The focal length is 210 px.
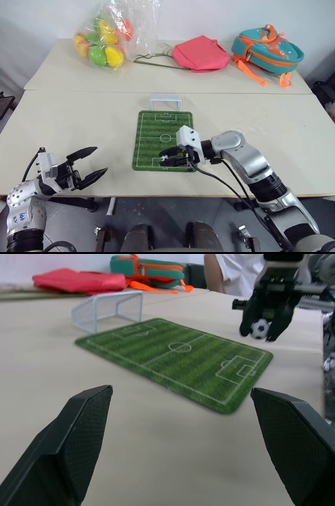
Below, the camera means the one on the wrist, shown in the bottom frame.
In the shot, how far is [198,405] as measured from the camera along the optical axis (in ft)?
0.611

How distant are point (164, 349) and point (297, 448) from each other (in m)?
0.234

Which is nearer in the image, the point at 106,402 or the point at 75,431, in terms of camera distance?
the point at 75,431

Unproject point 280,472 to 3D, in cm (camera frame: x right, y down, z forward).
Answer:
(4.3, 3.5, 7.6)

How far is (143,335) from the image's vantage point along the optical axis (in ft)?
1.076

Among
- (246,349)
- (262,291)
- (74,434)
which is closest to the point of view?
(74,434)

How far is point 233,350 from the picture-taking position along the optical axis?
1.006 feet

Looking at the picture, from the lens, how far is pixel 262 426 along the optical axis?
0.300ft

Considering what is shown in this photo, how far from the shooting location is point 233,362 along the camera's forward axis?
0.271 m

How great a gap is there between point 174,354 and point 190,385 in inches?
2.97

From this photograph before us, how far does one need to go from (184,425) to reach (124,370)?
0.102m

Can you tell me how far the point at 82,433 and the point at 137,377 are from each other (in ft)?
0.504

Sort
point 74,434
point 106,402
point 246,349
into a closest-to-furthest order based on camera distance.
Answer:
point 74,434 → point 106,402 → point 246,349

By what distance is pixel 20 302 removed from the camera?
432 mm

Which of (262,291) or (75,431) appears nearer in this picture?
(75,431)

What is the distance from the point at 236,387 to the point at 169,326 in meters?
0.207

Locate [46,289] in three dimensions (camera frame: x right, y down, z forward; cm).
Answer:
(-32.2, -24.4, 54.3)

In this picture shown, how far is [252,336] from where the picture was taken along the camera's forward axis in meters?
0.249

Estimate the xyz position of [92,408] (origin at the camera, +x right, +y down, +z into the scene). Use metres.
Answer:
(-0.028, 0.010, 0.076)

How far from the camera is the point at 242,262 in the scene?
3.277ft

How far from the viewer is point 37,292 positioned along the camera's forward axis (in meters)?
0.517

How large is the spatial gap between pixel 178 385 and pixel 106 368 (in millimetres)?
83
